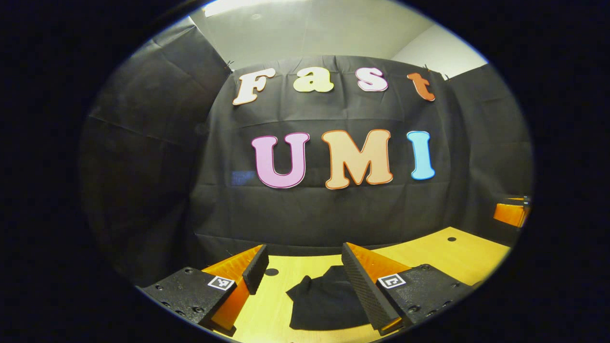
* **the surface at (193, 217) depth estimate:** 64.9 cm.
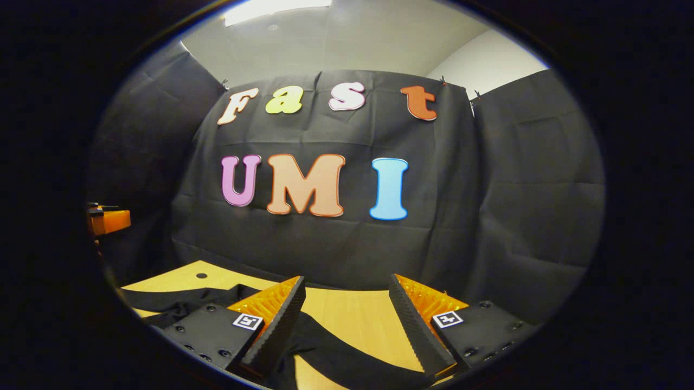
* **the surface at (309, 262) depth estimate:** 77.0 cm.
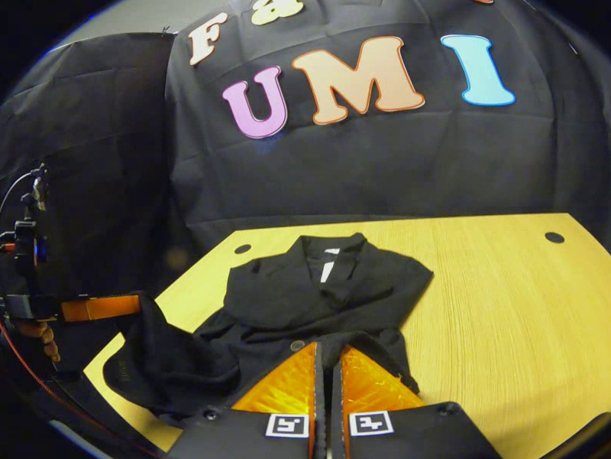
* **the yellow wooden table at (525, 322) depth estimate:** 23.2 cm.
